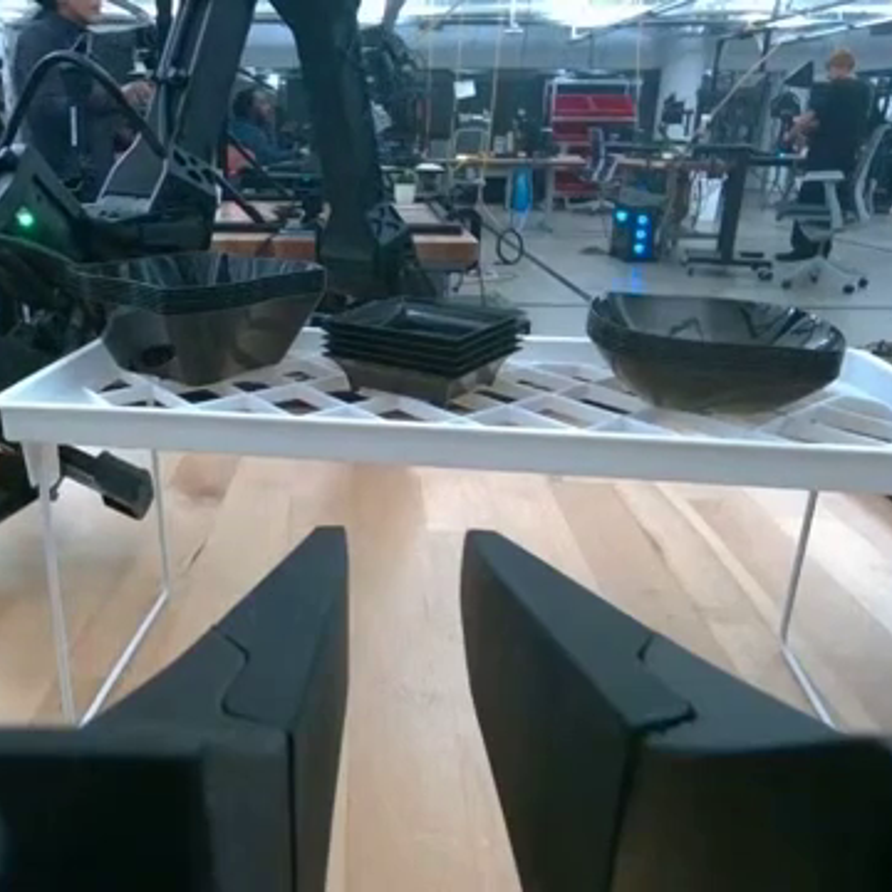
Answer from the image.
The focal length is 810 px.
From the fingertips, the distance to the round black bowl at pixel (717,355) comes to 0.221 m.
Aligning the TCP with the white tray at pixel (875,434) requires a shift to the right.
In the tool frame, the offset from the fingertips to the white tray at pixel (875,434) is 0.181 m right, 0.039 m down and 0.172 m forward.
